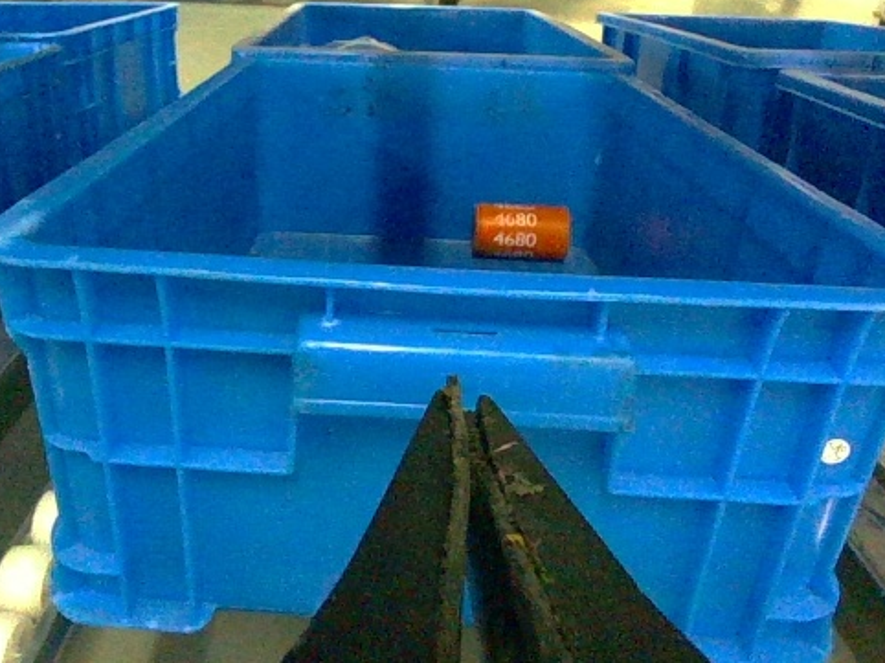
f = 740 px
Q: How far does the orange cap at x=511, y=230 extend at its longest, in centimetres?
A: Around 7.9 centimetres.
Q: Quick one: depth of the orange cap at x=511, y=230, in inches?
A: Around 24.0 inches.
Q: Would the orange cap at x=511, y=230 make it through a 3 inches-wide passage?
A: Yep.
